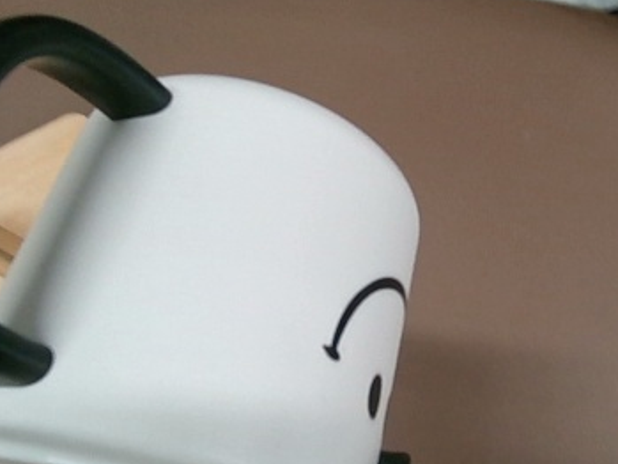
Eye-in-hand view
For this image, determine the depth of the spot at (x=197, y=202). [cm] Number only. 13.4
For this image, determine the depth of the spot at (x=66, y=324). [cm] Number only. 12.4
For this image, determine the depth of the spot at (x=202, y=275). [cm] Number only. 12.9
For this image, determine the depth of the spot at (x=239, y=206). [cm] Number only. 13.5
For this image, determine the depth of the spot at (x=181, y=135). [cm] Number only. 14.2
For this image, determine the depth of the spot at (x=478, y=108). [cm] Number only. 49.0
